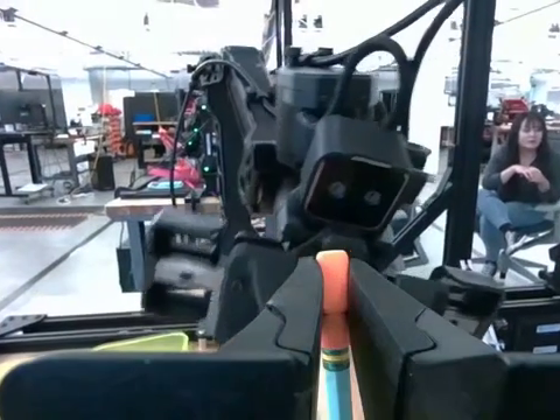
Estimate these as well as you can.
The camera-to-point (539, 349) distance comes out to 2.1 ft.
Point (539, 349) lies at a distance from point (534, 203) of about 6.5 ft.
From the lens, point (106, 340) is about 1.9 ft away.
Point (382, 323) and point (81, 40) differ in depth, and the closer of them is point (382, 323).
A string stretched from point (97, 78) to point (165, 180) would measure 12.7 ft.
